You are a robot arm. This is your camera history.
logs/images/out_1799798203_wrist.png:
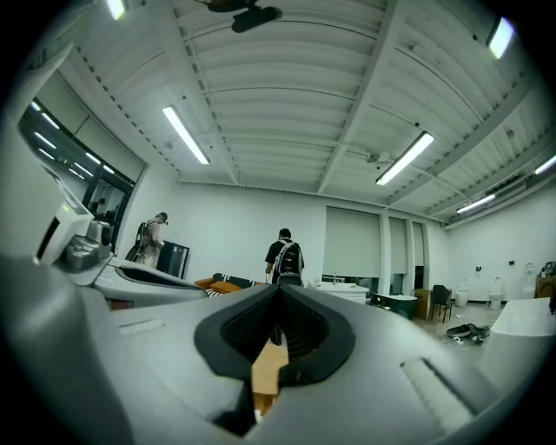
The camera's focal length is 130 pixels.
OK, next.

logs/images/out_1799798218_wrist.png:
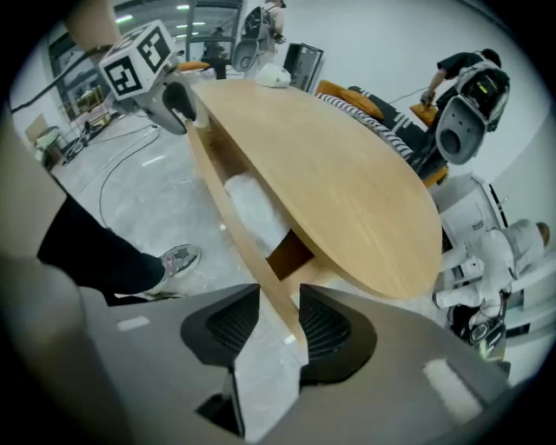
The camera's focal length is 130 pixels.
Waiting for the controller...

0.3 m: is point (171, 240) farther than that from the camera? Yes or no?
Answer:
Yes.
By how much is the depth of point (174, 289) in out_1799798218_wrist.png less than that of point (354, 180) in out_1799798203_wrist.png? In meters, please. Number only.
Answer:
1.97
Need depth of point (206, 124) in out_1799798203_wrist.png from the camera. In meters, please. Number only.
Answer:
1.44
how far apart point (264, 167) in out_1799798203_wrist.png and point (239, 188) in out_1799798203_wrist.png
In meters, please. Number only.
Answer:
0.90
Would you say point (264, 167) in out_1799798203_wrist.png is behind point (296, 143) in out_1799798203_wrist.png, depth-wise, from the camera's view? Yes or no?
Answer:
Yes.
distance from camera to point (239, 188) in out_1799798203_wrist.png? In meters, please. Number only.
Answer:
3.05
